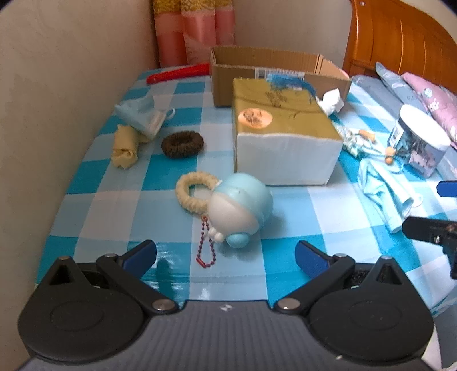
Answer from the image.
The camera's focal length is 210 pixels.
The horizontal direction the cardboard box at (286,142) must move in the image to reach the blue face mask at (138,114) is left.
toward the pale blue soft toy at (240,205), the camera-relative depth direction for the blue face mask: closer
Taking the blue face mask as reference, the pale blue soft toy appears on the right side in the photo.
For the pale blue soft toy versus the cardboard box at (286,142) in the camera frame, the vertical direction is down.
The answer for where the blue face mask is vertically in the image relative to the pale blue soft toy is up.
